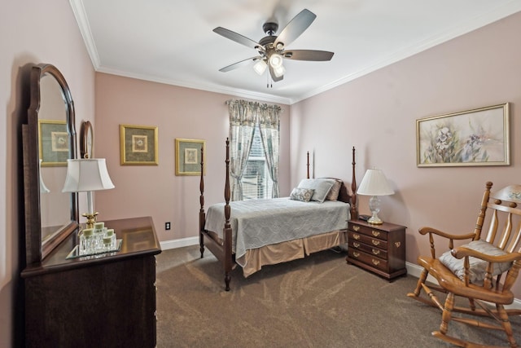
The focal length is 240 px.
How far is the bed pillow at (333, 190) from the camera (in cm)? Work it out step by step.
Endpoints: (334, 178), (333, 201)
True size: about 35.6 cm
Size in the image = sqrt((334 - 333)^2 + (201 - 178)^2) = 23 px
Depth = focal length * true size / size in the image = 240 * 35.6 / 23 = 371.5 cm
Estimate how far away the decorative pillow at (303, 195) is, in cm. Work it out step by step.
Endpoints: (290, 192), (312, 196)
True size: about 34.8 cm
Size in the image = sqrt((312 - 290)^2 + (196 - 192)^2) = 22 px
Depth = focal length * true size / size in the image = 240 * 34.8 / 22 = 379.6 cm
